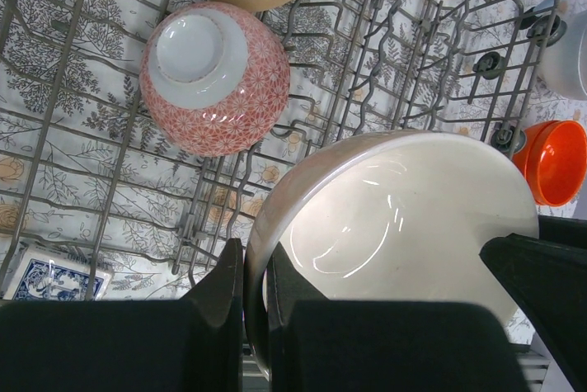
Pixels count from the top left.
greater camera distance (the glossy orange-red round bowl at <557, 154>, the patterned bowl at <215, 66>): the glossy orange-red round bowl
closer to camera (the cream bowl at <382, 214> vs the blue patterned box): the cream bowl
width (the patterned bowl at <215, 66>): 10.1 centimetres
